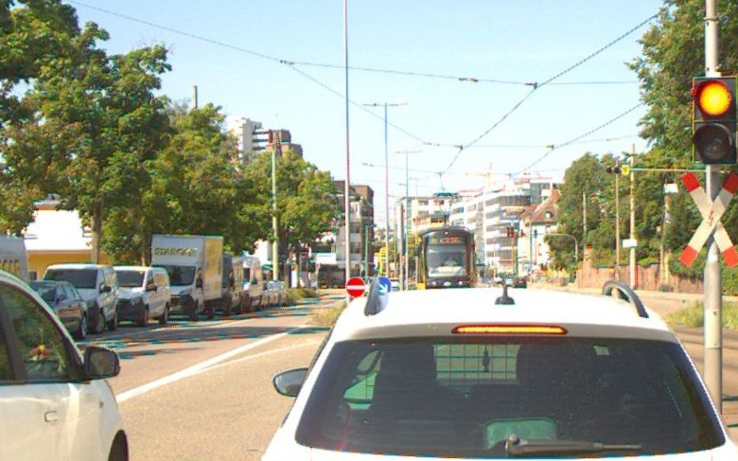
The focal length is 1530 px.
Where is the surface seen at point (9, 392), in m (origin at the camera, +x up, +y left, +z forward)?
(-0.65, 1.51, 6.54)

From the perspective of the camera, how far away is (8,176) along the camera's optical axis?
4658cm

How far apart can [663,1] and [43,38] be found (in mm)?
31896

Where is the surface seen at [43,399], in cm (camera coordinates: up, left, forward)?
(-72, 144, 692)

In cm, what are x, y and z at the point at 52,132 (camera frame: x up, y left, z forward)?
(278, 944, 4670)

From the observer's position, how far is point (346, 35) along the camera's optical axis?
162ft

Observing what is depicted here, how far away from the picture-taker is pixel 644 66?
6253 centimetres

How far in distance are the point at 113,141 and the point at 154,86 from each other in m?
2.57

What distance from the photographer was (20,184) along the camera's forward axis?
46.9 meters

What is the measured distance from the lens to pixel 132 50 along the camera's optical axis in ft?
187

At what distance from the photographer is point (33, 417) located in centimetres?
671

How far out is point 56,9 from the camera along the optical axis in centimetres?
3736

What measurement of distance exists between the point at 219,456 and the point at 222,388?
7.51m

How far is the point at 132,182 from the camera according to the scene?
181 ft

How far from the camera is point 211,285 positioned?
61.0 m

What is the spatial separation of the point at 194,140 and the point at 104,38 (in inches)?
657

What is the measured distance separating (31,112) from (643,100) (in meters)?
25.3
